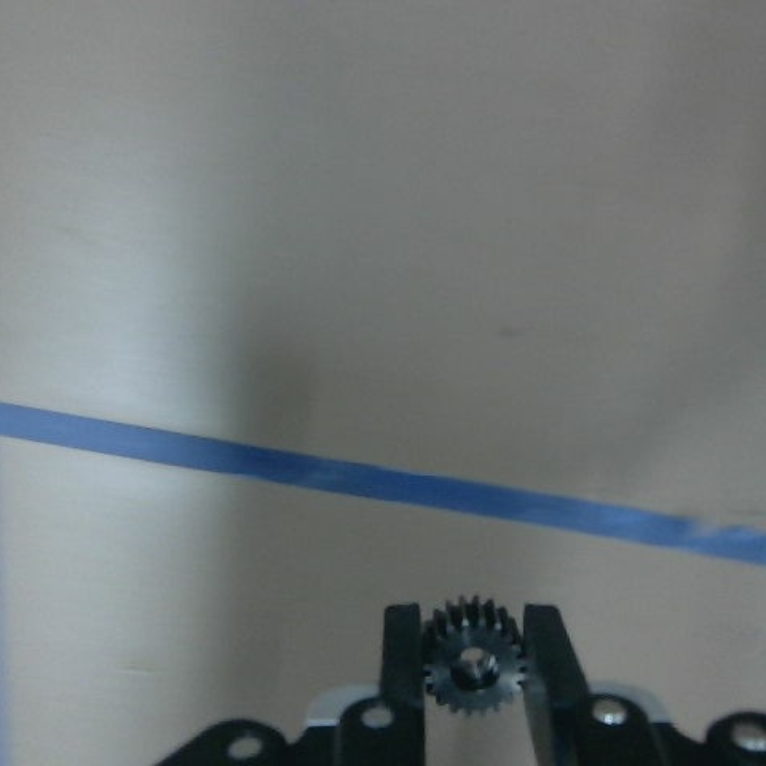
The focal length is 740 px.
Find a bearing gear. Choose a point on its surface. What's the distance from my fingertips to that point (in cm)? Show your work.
Where the fingertips would meet: pixel (471, 650), depth ≈ 16.0 cm
Bearing gear: pixel (476, 671), depth ≈ 15.3 cm
Forward = object depth − fingertip depth = 15.3 − 16.0 = -0.7 cm
Right of the fingertips ≈ 0.0 cm
Down from the fingertips ≈ 0.1 cm
Total distance = √(forward² + right² + down²) = √((-0.7)² + 0.0² + 0.1²) = 0.7 cm
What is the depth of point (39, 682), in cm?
27.6
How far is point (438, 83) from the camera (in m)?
0.206
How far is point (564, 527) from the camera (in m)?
0.240
